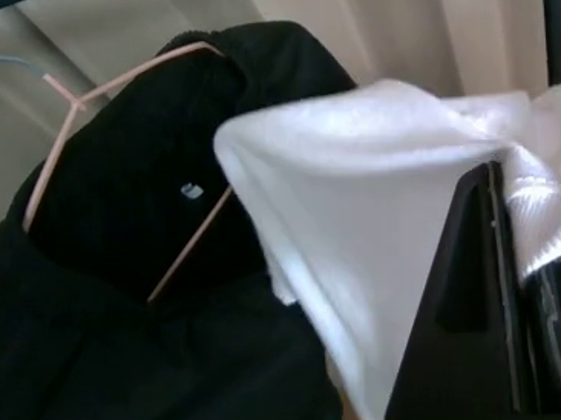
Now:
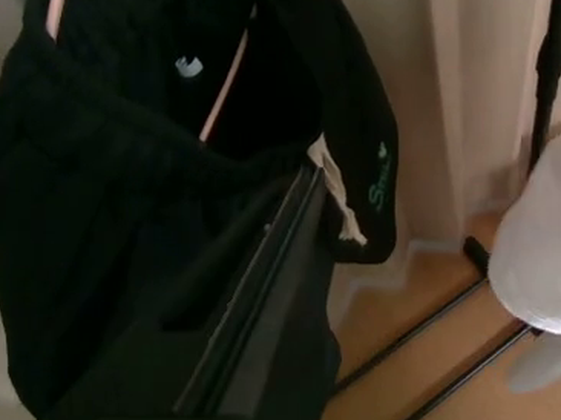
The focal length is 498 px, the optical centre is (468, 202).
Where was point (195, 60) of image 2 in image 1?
[196, 186]
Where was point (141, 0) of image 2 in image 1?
[143, 152]
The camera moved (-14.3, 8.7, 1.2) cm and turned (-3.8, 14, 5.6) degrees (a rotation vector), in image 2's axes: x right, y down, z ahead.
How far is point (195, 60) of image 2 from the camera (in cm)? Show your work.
Same point in image 1: (196, 186)
Lens distortion: small
Corrected for the turn = (196, 186) rotated by (3.8, -14, -5.6) degrees = (6, 185)
Parallax in x = 6 - 195 = -189 px
Pixels from centre = 6 - 468 = -462 px
Depth = (focal length * move right - pixels from centre * move ahead) / parallax = (498 * (-14.3) - (-462) * 1.2) / (-189) = (-7121.4 - (-554.4)) / (-189) = -6567 / (-189) = 34.7 cm
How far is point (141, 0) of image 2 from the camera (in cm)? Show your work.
Same point in image 1: (143, 152)
Lens distortion: small
Corrected for the turn = (143, 152) rotated by (3.8, -14, -5.6) degrees = (-79, 149)
Parallax in x = -79 - 141 = -220 px
Pixels from centre = -79 - 468 = -547 px
Depth = (focal length * move right - pixels from centre * move ahead) / parallax = (498 * (-14.3) - (-547) * 1.2) / (-220) = (-7121.4 - (-656.4)) / (-220) = -6465 / (-220) = 29.4 cm
